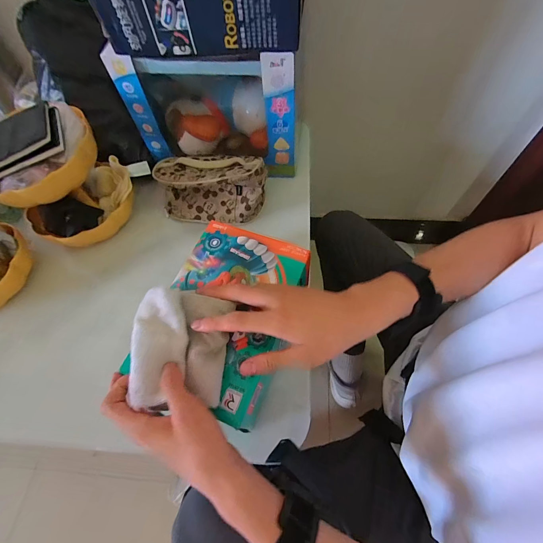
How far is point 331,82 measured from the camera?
0.766 meters

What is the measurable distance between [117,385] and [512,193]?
978 millimetres

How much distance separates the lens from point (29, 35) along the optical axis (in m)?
0.503

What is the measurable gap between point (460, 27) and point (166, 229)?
0.694 metres

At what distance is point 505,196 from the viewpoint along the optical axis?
2.572ft

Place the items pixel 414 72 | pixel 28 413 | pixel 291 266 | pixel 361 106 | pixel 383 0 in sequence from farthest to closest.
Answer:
pixel 361 106 → pixel 414 72 → pixel 383 0 → pixel 28 413 → pixel 291 266

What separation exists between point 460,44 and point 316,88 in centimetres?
32.7

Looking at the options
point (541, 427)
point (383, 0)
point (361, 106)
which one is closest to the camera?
point (541, 427)

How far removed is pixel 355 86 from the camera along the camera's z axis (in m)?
0.761

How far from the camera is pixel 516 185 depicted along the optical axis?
2.487 ft

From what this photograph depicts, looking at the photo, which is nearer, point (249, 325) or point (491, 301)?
point (249, 325)

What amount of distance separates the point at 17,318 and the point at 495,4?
39.22 inches

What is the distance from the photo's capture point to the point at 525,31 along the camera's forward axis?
0.565m

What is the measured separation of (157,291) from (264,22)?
363 mm

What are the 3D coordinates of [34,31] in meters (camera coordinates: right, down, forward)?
(-0.404, -0.409, 0.500)

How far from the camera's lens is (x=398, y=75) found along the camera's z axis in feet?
2.315

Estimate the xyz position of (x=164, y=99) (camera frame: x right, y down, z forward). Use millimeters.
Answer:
(-201, -323, 550)

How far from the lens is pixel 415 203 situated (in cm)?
101.2

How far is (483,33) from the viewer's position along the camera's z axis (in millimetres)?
574

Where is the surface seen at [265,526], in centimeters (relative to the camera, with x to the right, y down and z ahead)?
(-0.5, 20.3, 23.4)

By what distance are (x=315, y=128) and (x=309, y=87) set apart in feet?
0.425

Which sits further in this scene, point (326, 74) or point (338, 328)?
point (326, 74)

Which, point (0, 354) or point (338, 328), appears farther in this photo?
point (0, 354)
